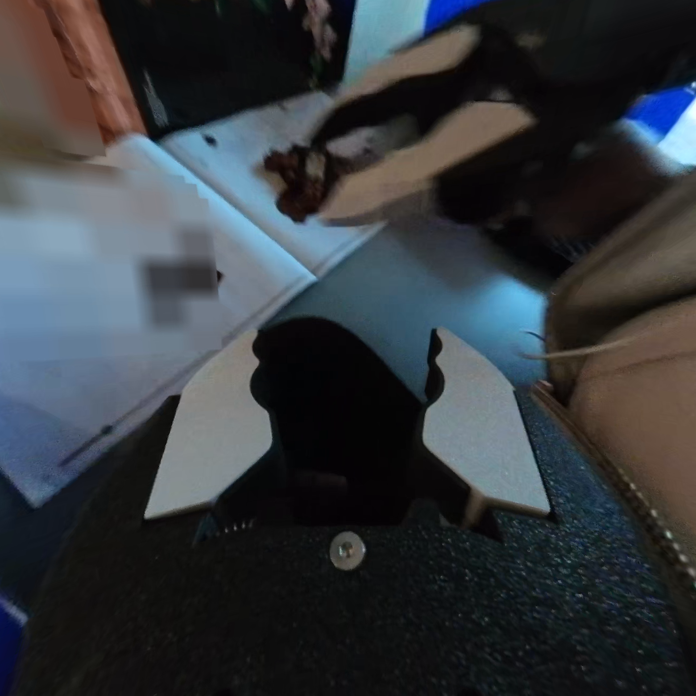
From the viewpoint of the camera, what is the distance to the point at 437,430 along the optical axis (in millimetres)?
76

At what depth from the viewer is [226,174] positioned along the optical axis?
24.4cm

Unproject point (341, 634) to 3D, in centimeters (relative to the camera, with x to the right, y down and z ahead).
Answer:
(-0.1, 4.0, 4.1)

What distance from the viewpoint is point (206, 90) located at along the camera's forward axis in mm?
243

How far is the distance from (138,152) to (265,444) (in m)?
0.262

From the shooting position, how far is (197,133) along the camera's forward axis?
0.836ft

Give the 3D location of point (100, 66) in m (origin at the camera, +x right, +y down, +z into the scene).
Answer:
(-0.159, -0.182, 0.189)

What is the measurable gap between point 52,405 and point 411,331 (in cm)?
21.9

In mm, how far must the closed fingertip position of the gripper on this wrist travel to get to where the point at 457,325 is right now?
128

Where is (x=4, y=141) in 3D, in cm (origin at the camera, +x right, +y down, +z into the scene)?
(-24.6, -14.8, 20.9)

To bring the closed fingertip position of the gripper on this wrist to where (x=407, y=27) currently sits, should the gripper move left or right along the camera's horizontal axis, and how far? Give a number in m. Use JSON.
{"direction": "right", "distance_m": 0.093}

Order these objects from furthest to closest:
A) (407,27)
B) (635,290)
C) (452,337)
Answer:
(407,27) > (635,290) > (452,337)

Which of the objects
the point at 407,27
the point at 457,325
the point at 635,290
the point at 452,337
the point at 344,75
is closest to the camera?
the point at 452,337

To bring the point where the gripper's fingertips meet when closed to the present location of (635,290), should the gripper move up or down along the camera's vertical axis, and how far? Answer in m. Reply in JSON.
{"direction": "up", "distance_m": 0.020}

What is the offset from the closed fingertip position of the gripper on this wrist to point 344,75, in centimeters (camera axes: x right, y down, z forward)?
(-0.4, -32.2, 21.0)

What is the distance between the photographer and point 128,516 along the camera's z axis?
59 millimetres

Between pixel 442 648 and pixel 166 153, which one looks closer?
pixel 442 648

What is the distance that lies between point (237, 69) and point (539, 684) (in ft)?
1.214

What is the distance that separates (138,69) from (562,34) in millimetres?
256

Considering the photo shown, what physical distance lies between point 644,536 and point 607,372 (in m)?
0.073

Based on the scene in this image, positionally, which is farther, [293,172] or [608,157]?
[293,172]

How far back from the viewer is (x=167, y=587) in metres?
0.046

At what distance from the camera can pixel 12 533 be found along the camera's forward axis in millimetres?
130

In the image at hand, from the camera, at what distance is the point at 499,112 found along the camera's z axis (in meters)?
0.116

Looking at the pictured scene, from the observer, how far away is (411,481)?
16.3cm

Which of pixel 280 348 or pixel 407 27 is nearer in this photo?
pixel 280 348

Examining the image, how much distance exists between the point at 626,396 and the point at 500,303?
5.20 inches
